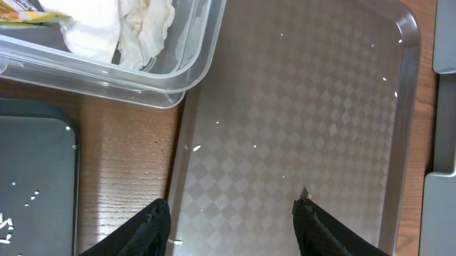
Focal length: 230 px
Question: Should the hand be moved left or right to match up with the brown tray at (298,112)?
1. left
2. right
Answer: 2

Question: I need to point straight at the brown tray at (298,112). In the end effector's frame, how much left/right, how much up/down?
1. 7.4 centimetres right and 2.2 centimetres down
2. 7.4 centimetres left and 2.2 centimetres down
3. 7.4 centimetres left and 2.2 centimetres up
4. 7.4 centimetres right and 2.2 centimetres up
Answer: 1

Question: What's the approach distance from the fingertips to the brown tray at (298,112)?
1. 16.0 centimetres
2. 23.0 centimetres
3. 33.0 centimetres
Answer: 1

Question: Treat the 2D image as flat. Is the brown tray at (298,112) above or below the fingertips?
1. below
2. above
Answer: 2

